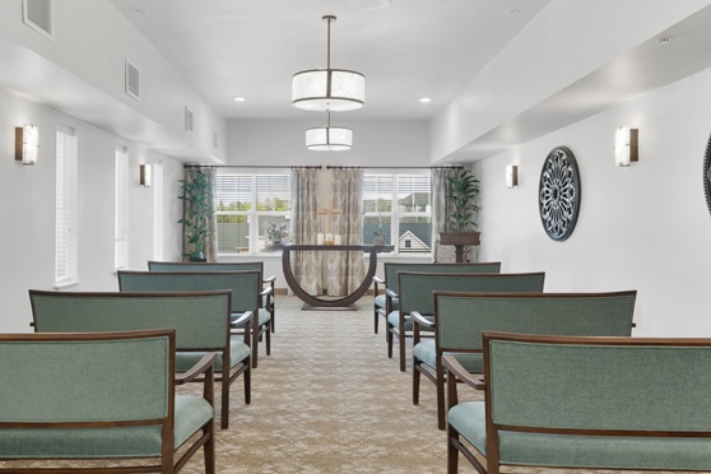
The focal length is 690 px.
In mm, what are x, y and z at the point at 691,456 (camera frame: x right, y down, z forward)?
(1106, 725, 2336)

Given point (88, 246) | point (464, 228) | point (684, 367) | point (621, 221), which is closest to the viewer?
point (684, 367)

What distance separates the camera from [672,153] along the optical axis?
15.2 feet

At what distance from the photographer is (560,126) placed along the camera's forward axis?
660cm

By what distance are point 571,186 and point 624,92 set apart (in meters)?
1.60

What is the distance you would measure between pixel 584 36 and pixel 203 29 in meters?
3.03

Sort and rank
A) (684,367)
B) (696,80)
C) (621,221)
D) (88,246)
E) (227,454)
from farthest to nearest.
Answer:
1. (88,246)
2. (621,221)
3. (696,80)
4. (227,454)
5. (684,367)

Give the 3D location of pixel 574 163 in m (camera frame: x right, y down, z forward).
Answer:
(2.00, -0.68, 6.38)

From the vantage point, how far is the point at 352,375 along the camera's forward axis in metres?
5.26

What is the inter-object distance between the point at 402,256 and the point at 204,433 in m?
8.10

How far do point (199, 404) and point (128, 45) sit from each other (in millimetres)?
3606

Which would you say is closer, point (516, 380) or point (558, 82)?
point (516, 380)

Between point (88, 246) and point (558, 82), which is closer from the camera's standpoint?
point (558, 82)

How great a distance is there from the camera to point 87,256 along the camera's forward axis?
21.0ft

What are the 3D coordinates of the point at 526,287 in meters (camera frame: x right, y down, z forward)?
(1.14, 0.34, 4.67)

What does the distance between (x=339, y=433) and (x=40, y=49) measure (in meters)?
2.71

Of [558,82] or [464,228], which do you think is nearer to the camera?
[558,82]

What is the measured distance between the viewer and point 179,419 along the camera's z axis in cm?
258

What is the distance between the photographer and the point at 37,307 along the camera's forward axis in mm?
3396

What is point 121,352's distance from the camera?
232cm

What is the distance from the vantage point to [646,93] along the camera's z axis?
497cm

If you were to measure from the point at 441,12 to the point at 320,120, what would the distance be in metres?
5.48

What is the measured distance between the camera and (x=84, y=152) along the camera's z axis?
20.8ft
